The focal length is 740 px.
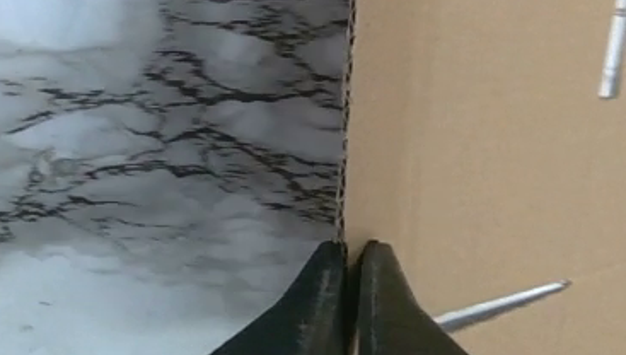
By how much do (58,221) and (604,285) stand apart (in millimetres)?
170

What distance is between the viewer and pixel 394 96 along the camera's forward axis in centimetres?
17.5

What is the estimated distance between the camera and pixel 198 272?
6.85 inches

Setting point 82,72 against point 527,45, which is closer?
point 82,72

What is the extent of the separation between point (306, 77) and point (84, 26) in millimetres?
47

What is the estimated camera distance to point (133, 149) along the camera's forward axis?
0.16m

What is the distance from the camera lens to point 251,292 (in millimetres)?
182

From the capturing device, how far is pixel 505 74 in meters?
0.18

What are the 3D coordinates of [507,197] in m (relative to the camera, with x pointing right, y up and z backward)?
(0.054, -0.006, -0.202)

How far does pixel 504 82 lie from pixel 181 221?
8.7 cm

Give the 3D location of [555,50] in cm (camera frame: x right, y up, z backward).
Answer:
(6.4, 3.3, -18.9)

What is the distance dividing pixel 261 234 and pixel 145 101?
0.04 meters

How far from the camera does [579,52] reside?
192 mm

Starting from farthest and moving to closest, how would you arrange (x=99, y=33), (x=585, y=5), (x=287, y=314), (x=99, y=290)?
1. (x=585, y=5)
2. (x=99, y=290)
3. (x=99, y=33)
4. (x=287, y=314)

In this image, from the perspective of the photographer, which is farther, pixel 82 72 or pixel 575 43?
pixel 575 43

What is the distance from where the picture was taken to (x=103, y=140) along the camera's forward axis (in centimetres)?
15.3

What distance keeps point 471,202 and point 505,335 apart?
0.05 meters

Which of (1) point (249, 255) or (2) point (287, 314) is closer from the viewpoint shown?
(2) point (287, 314)

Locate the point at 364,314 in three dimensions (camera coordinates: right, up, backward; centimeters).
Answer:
(0.8, -2.0, -10.6)

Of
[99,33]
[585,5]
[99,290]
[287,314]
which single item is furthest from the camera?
[585,5]

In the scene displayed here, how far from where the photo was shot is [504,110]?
190 millimetres

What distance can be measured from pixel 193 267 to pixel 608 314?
14.8 centimetres

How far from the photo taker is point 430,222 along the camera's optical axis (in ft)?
0.64
